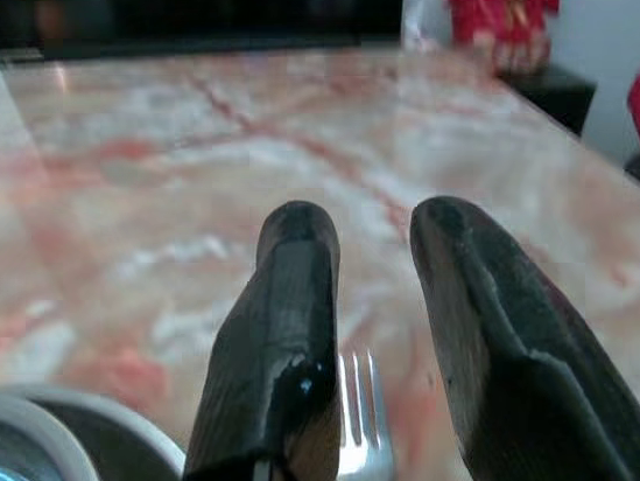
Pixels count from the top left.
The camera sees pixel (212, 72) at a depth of 26.4 in.
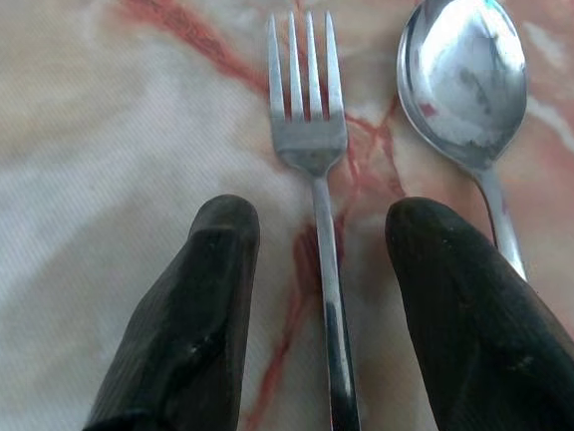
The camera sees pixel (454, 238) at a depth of 3.0 in.
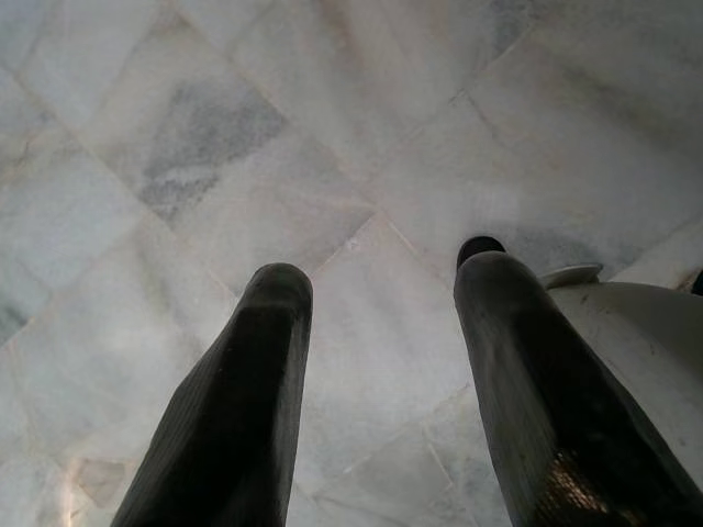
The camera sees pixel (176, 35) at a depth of 26.5 in.
